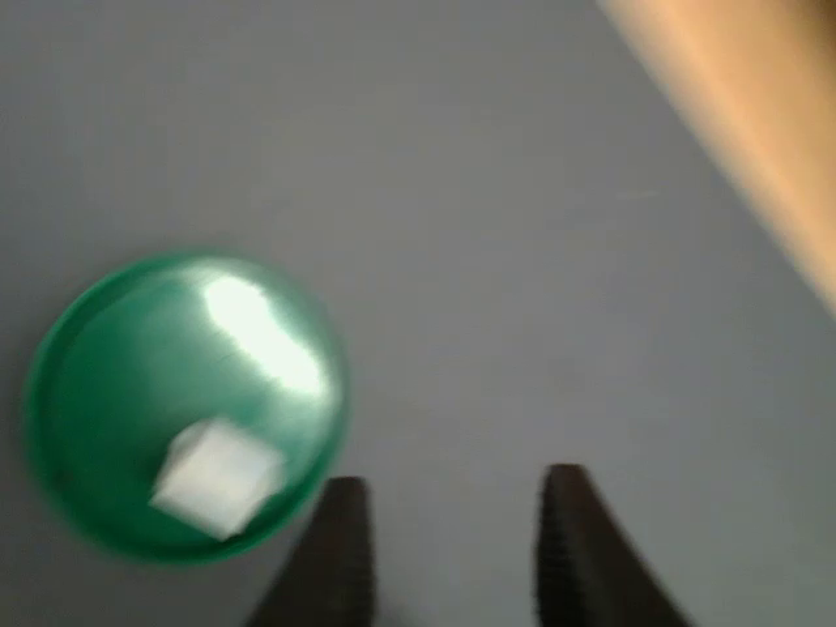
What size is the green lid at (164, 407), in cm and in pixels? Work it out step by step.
True span: about 8.8 cm
Endpoints: (25, 407), (346, 407)
Span in pixels = 346 - 25 = 321 px
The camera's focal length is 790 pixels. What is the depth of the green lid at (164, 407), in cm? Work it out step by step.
Depth = focal length * true span / span in pixels = 790 * 8.8 / 321 = 21.7 cm
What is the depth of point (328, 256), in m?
0.238
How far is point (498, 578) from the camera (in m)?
0.135
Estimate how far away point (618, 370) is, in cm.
26.4
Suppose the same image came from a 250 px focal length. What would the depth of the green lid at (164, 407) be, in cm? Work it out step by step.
Depth = focal length * true span / span in pixels = 250 * 8.8 / 321 = 6.9 cm
